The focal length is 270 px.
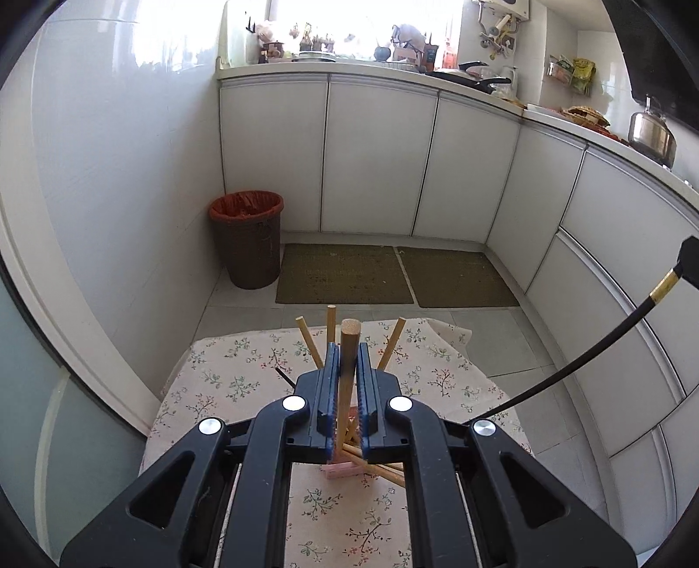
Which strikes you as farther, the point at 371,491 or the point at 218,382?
the point at 218,382

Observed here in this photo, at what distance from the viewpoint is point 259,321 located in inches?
32.85

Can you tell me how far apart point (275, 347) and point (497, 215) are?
113.8 centimetres

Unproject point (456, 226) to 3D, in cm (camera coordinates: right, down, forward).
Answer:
(49.0, -27.2, 115.2)

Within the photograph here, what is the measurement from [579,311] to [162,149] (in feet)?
4.20

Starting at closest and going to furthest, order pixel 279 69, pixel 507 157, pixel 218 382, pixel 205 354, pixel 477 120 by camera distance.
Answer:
pixel 218 382
pixel 205 354
pixel 279 69
pixel 477 120
pixel 507 157

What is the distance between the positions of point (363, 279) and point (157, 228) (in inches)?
29.25

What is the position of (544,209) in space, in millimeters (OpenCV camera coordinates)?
(723, -285, 782)

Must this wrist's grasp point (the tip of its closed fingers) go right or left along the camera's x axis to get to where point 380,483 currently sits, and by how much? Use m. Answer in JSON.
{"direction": "right", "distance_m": 0.042}

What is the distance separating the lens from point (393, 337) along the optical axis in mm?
244

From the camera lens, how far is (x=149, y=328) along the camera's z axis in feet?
1.66

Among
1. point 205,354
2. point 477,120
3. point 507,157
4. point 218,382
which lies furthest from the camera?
point 507,157

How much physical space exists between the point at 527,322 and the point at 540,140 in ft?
2.43

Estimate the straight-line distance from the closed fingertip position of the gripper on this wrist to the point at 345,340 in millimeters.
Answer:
26

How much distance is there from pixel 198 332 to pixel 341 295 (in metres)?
0.52

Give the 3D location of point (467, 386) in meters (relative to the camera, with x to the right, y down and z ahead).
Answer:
(0.208, 0.179, 0.423)

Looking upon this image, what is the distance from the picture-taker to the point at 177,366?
0.45 metres

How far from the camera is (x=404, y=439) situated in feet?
0.22

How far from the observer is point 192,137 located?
61.5cm

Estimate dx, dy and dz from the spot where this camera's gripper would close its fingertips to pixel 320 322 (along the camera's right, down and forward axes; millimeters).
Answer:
(-93, 82, 724)

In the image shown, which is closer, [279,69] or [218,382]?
[218,382]

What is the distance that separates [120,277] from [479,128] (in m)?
1.23

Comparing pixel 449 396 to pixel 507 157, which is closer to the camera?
pixel 449 396

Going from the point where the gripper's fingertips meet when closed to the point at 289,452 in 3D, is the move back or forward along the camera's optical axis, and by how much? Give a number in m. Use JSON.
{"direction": "back", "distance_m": 0.067}

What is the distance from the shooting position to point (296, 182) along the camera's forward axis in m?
0.98

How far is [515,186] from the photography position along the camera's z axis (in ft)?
3.08

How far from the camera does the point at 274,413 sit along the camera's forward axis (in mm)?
72
